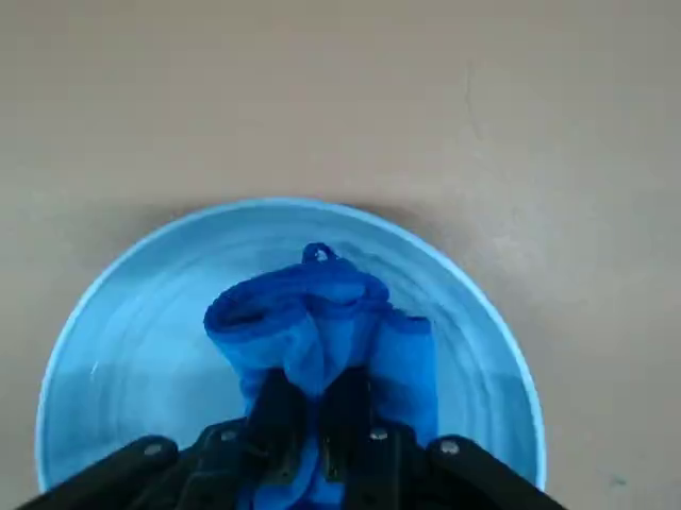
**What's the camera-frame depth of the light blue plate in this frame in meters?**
0.176

